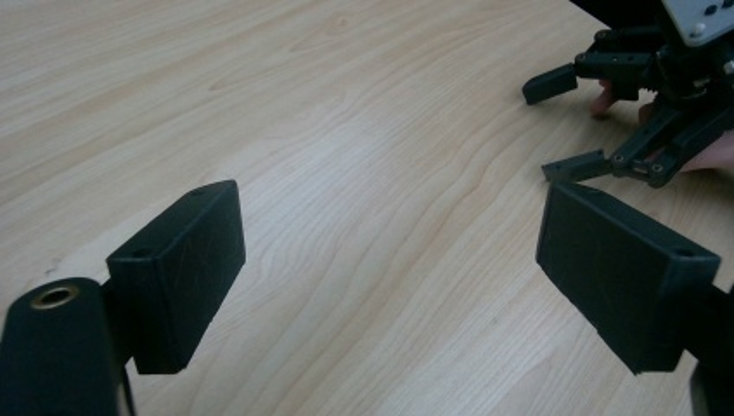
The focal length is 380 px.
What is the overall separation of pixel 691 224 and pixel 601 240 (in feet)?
0.971

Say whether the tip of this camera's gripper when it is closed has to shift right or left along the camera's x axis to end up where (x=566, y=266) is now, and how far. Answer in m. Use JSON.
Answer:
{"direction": "right", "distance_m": 0.044}

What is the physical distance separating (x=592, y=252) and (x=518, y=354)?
0.552ft

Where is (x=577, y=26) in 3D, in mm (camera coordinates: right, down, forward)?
(223, -193, 397)

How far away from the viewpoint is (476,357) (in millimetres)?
221

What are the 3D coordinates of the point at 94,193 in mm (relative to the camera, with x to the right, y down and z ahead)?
(-173, -10, 236)

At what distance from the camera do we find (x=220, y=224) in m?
0.086

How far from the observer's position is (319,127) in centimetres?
28.5

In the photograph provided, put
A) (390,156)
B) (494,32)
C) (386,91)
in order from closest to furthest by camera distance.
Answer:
1. (390,156)
2. (386,91)
3. (494,32)

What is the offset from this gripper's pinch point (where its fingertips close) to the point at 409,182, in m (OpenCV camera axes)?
(0.026, -0.014, 0.165)

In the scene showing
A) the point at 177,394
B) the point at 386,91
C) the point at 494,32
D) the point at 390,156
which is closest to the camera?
the point at 177,394

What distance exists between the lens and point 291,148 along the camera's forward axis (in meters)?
0.273

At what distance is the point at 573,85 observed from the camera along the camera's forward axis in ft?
0.999

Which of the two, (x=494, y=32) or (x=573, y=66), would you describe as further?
(x=494, y=32)

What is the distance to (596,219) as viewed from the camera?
0.081 m

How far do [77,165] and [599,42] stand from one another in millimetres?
387

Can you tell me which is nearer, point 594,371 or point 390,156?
point 594,371

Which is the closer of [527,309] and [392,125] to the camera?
[527,309]

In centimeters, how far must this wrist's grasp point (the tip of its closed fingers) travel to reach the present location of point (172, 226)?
5.5

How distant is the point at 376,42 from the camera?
13.36 inches

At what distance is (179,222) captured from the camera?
0.076 meters

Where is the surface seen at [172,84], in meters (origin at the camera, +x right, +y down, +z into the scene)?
(-0.149, -0.095, 0.285)

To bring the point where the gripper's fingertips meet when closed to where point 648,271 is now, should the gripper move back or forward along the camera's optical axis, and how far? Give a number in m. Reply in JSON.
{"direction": "back", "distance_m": 0.039}

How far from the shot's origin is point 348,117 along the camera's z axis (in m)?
0.294

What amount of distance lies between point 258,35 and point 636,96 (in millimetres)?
319

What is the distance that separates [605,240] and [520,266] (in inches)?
7.33

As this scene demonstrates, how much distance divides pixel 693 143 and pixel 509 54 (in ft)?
0.587
